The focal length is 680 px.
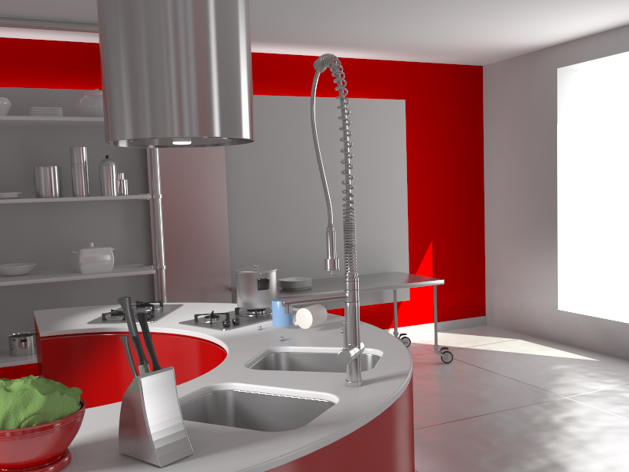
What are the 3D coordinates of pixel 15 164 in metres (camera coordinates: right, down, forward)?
(-2.08, -0.50, 4.76)

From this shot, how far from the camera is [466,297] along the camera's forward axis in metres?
6.79

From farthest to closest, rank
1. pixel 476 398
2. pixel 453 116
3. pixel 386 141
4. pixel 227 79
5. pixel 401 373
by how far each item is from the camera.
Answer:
pixel 453 116
pixel 386 141
pixel 476 398
pixel 227 79
pixel 401 373

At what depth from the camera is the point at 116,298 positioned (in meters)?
5.08

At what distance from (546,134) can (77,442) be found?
211 inches

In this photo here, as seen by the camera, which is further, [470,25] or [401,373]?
[470,25]

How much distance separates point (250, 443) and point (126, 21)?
1.89m

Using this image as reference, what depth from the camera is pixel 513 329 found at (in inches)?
257

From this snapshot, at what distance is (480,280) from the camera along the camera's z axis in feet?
22.5

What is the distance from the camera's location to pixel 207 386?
75.4 inches

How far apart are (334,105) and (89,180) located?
2178mm

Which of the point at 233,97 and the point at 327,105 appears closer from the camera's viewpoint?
the point at 233,97

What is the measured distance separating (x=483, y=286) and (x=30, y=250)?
169 inches

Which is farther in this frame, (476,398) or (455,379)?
(455,379)

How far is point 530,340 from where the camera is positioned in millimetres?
6144

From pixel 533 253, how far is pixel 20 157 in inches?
172

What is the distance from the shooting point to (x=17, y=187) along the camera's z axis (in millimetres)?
4774

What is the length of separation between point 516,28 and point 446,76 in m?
1.41

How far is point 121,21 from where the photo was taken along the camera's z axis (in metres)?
2.72

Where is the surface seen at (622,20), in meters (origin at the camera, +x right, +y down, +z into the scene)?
(2.28, -1.59, 5.02)

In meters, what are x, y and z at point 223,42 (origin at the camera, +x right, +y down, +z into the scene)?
(-0.37, -0.78, 2.77)

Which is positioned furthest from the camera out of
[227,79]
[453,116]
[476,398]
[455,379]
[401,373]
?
[453,116]

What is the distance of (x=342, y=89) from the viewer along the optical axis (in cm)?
184
